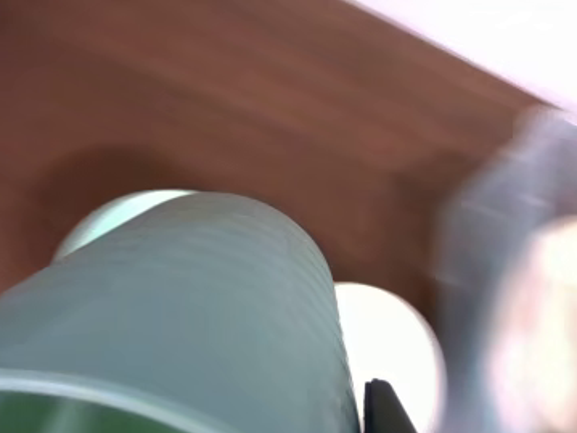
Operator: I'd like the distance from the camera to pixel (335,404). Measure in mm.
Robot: 78mm
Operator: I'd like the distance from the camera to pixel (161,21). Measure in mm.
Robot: 412mm
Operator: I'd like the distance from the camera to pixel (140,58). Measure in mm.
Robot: 397mm
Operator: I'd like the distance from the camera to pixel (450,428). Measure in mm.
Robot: 359mm
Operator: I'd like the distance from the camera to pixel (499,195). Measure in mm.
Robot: 351mm
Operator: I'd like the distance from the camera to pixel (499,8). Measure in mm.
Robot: 432mm
